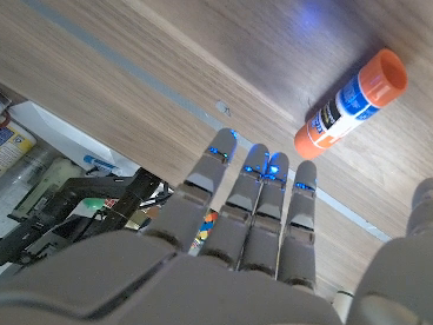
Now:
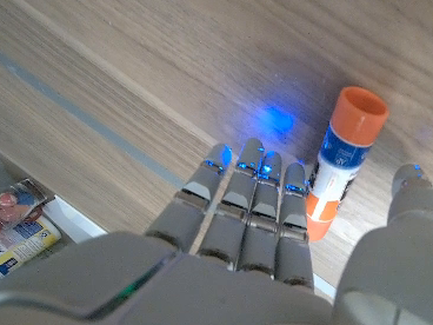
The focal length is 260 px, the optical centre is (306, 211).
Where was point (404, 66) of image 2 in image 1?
[430, 35]
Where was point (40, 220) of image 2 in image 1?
[10, 126]
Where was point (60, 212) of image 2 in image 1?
[32, 117]
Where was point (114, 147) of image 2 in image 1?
[115, 66]
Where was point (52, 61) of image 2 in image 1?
out of view
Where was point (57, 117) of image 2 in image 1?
[35, 24]
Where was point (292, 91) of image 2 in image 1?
[322, 39]
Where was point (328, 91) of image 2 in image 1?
[357, 44]
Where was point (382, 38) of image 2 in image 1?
[416, 6]
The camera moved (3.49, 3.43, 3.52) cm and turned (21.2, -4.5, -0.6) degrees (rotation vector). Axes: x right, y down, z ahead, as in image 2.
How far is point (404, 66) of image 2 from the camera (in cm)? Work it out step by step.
Match in image 1: (430, 35)
Lens distortion: small, but non-square pixels can throw off triangulation
Depth by eye: about 13.2 cm
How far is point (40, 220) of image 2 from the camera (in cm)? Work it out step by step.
Match in image 1: (10, 126)
Lens distortion: small, but non-square pixels can throw off triangulation
Depth by eye: about 79.1 cm
